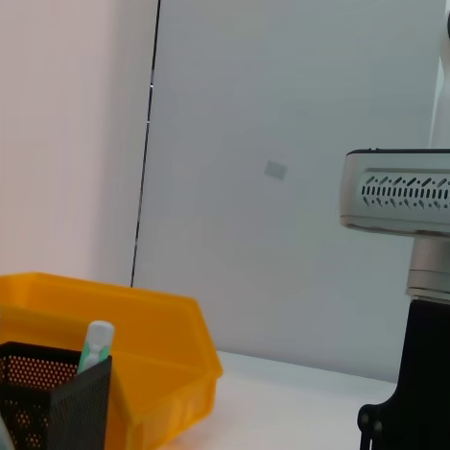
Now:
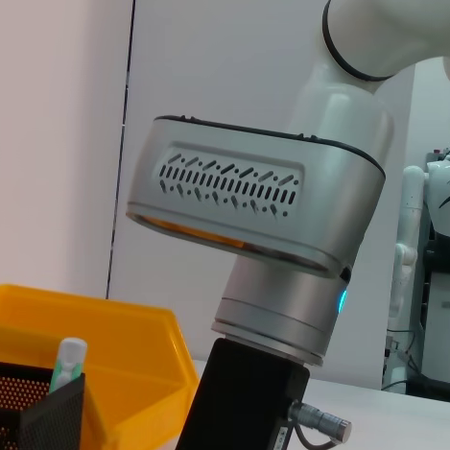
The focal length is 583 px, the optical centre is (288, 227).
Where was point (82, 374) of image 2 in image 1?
[110, 357]
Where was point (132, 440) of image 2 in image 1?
[157, 424]
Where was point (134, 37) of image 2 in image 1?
[160, 31]
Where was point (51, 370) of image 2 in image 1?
[79, 353]
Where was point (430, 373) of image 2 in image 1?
out of view
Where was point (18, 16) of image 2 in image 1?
[47, 10]
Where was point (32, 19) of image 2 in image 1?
[60, 13]
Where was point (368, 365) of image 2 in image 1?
[389, 358]
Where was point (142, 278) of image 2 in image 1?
[165, 270]
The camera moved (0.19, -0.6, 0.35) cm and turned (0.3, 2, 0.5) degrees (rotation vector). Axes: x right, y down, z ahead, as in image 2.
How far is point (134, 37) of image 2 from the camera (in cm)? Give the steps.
Match in image 1: (160, 31)
Lens distortion: small
Corrected for the turn = (160, 31) rotated by (-0.3, -2, -0.5) degrees = (137, 34)
Disparity in x = 137 − 134 = 3 px, too small to triangulate
Depth ≈ 81.6 cm
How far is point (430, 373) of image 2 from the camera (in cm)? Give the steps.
Match in image 1: out of view, so can't triangulate
Depth ≈ 234.0 cm
